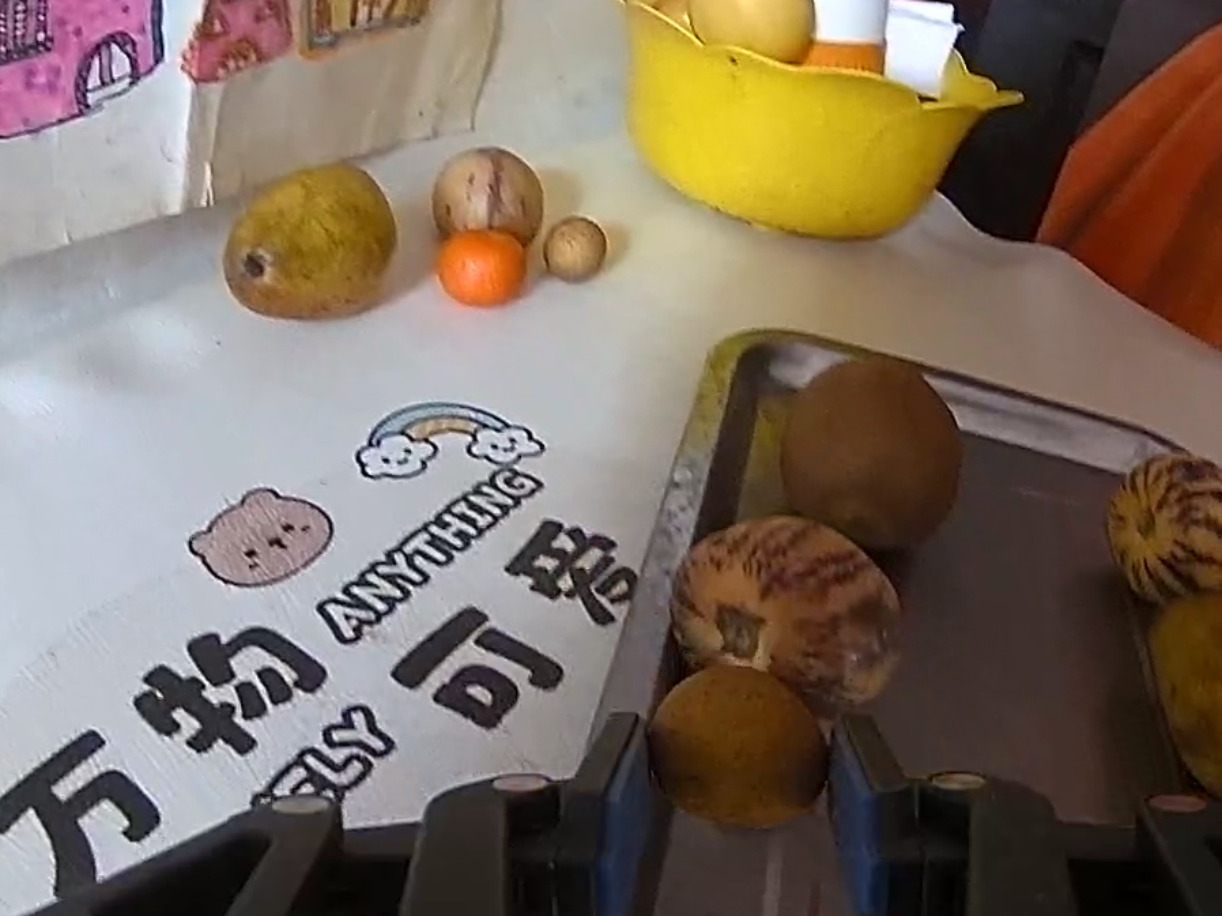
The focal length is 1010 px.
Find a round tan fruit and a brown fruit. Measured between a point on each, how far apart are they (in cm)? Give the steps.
Round tan fruit: at (739, 753), depth ≈ 14.9 cm
Brown fruit: at (777, 594), depth ≈ 21.9 cm
Difference across the image ≈ 2.0 cm
Depth difference = 21.9 - 14.9 = 7.0 cm
Straight-line distance = sqrt(difference across the image^2 + depth difference^2) = sqrt(2.0^2 + 7.0^2) = 7.3 cm
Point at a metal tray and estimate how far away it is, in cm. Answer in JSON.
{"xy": [1026, 673], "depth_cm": 28.0}
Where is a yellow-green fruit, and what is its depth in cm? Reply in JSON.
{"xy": [1185, 526], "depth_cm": 29.1}
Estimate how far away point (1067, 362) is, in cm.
47.6
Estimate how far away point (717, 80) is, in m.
0.439
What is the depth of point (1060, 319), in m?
0.522
